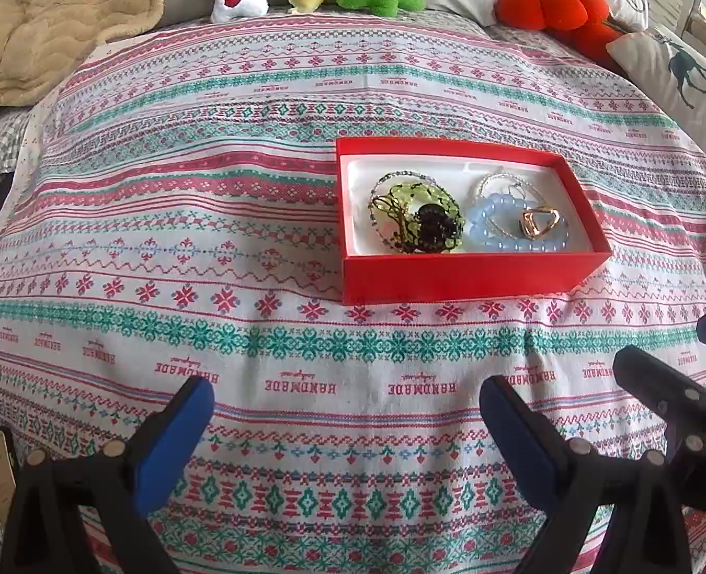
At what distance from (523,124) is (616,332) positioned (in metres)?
0.249

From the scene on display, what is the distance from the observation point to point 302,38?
31.8 cm

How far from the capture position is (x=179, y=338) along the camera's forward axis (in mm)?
176

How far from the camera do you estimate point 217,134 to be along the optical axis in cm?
24.4

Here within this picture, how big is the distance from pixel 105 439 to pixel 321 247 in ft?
0.650

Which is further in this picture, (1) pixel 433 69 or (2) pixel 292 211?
(1) pixel 433 69

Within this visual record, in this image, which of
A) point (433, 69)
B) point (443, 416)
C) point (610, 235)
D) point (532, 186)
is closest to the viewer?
point (443, 416)

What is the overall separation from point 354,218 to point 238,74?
0.288 meters

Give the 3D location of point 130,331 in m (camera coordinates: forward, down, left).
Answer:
(0.169, 0.029, 0.142)

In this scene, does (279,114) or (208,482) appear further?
(279,114)

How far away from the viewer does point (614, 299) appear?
20.1 cm

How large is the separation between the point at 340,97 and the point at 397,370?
0.262 m

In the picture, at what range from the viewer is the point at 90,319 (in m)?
0.165

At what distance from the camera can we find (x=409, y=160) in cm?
20.3

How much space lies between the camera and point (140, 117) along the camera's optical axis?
0.264 meters

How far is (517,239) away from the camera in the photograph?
18.3cm

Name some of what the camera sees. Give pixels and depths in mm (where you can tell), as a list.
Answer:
- dark charm (419,216): 172 mm
- red box (463,279): 178 mm
- pale blue bead bracelet (499,221)

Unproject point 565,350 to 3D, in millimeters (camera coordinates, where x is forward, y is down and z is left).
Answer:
(187, 44, -150)
